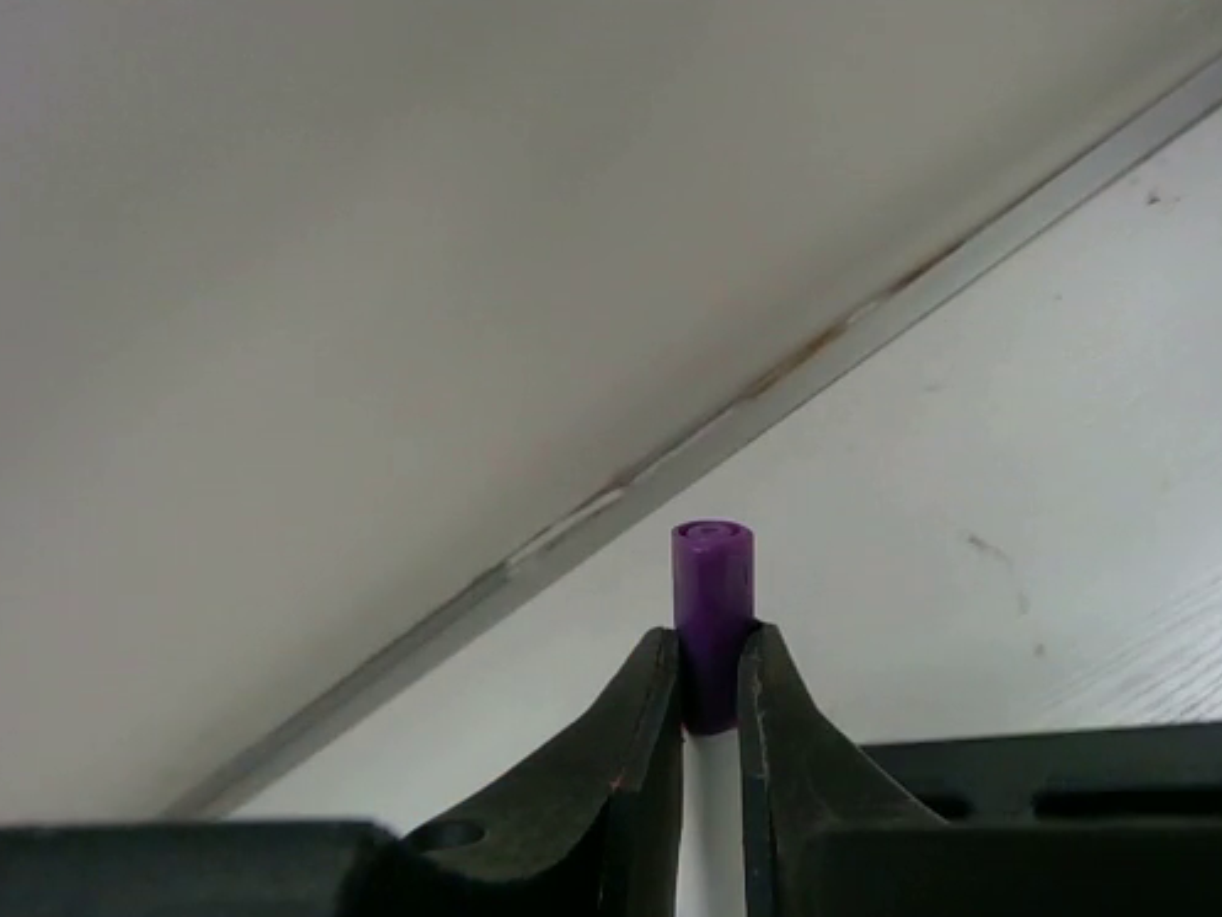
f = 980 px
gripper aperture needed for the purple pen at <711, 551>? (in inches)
0.5 in.
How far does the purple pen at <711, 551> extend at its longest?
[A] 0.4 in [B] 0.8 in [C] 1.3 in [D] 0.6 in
C
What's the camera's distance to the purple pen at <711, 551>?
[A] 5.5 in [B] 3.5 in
A
